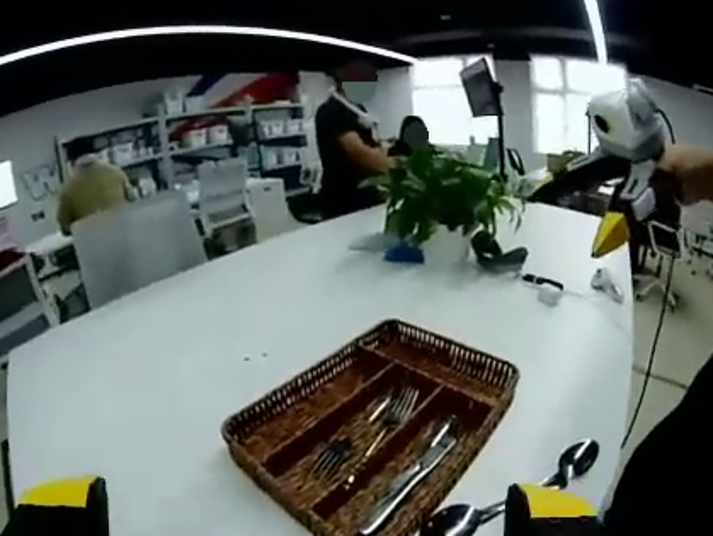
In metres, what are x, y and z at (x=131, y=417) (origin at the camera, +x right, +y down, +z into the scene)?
(-0.353, 0.231, 0.452)

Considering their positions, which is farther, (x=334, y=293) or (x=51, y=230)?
(x=51, y=230)

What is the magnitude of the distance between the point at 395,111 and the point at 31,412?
652.0 cm

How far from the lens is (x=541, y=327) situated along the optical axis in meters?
0.662

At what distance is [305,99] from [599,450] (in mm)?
6317

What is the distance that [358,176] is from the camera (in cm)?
167.2

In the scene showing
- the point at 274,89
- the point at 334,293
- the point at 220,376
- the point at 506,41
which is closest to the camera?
the point at 220,376

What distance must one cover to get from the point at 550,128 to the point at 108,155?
605.6 centimetres

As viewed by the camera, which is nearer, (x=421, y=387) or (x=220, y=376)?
(x=421, y=387)

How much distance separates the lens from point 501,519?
11.74 inches

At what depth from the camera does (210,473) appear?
367 mm

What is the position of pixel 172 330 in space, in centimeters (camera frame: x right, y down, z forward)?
(-40.3, 13.2, 70.8)

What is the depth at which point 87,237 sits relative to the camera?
93.6 cm

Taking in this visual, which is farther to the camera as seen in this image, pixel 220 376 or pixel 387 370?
pixel 220 376

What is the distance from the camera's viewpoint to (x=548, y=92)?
4230mm

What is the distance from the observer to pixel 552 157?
3.616m

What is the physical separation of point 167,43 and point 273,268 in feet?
15.612

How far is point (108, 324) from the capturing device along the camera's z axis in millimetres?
757

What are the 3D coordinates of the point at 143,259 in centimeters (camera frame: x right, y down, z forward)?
(-70.0, -4.5, 104.6)

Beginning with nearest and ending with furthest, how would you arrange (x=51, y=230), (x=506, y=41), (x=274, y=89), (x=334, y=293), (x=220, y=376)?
1. (x=220, y=376)
2. (x=334, y=293)
3. (x=51, y=230)
4. (x=506, y=41)
5. (x=274, y=89)

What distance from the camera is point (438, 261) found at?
96.9 cm

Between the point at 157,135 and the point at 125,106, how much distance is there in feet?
2.316

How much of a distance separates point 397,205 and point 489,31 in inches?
171.55
